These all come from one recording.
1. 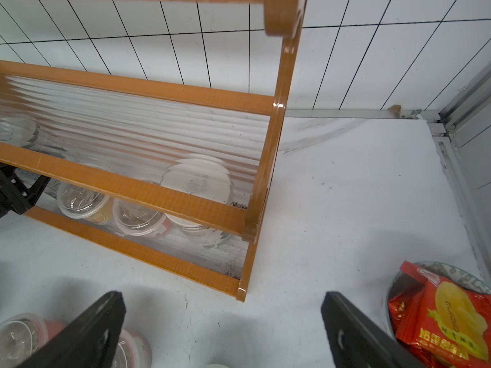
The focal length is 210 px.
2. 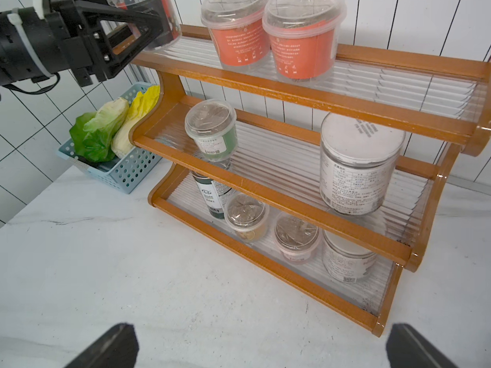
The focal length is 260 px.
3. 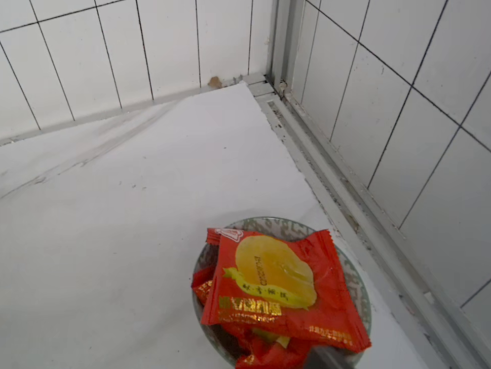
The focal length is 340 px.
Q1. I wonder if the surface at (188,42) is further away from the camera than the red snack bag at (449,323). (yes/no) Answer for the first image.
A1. yes

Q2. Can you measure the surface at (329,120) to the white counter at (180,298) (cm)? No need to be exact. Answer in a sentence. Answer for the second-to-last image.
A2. It comes to 38cm.

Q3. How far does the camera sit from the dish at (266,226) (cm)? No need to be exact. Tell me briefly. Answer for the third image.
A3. 30cm, roughly.

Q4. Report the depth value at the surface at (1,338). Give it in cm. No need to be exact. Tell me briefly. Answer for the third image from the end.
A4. Estimated at 21cm.

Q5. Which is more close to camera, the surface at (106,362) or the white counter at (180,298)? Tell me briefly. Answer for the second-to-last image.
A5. The surface at (106,362).

